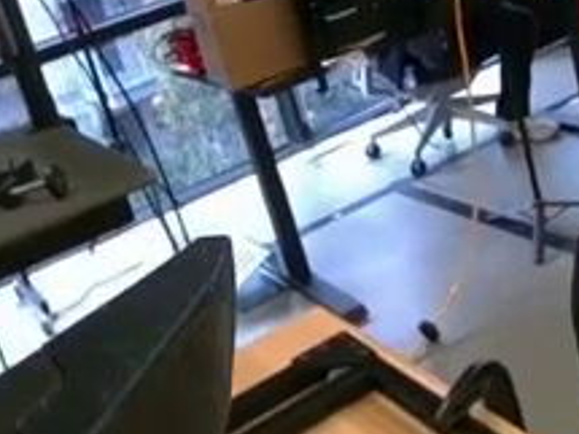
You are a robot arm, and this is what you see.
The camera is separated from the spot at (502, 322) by 249.6 cm.
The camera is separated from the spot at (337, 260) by 316.0 cm.
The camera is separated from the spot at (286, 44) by 245.7 cm.
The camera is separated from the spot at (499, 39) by 301.1 cm.
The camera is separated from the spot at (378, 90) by 395.0 cm.
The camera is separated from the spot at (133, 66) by 360.6 cm.
